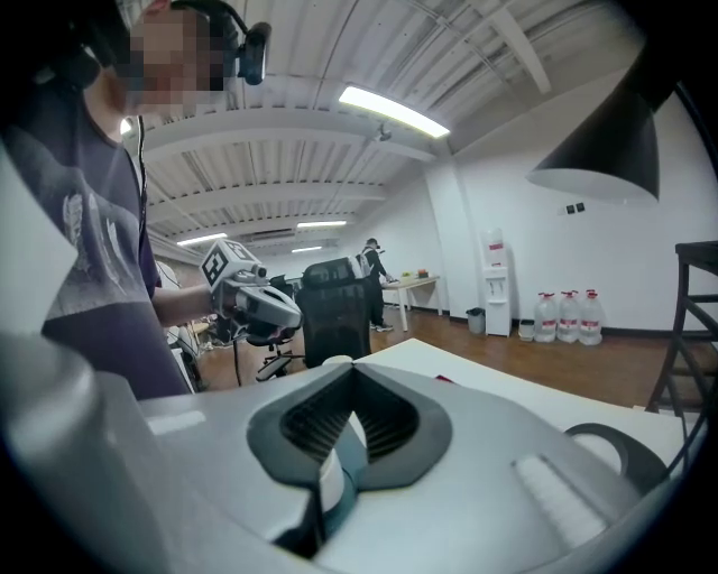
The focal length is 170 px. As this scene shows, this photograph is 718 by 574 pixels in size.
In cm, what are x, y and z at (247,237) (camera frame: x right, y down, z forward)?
(-314.8, -133.5, 440.0)

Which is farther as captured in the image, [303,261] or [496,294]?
[303,261]

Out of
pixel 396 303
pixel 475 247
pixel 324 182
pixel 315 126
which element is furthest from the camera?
pixel 396 303

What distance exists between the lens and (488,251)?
1707mm

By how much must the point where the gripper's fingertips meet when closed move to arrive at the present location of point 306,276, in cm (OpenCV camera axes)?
(-29.7, -9.3, 93.8)

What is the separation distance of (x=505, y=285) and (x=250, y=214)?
17.311 ft

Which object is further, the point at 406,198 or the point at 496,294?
the point at 406,198

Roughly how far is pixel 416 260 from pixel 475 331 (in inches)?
69.29

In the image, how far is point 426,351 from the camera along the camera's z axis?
0.53 metres

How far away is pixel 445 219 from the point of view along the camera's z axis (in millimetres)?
2304

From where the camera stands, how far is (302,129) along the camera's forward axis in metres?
1.39

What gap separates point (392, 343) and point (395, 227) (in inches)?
99.40

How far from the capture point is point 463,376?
35.5cm

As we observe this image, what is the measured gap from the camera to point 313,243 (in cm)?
500.9

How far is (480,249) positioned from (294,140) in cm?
303.9

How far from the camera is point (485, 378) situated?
0.32 meters

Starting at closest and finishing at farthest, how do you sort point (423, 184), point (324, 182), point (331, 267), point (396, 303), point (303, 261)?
point (331, 267), point (423, 184), point (324, 182), point (396, 303), point (303, 261)

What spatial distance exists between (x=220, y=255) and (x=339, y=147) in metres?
2.85

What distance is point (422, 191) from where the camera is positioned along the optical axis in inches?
109.08

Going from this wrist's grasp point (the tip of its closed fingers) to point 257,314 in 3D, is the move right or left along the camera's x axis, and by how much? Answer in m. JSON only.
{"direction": "left", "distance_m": 0.126}

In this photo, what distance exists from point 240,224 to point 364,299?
15.412 feet

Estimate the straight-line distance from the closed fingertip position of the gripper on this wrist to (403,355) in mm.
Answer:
499

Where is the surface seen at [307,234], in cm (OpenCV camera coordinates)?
(-142.4, -144.5, 492.1)

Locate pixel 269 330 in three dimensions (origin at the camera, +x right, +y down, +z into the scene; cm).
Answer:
(-13.0, 7.3, 23.9)

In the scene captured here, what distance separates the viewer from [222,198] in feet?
8.20

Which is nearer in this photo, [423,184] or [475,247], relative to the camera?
[475,247]

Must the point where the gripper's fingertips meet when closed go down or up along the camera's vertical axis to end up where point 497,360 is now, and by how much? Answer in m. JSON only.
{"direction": "down", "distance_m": 0.716}
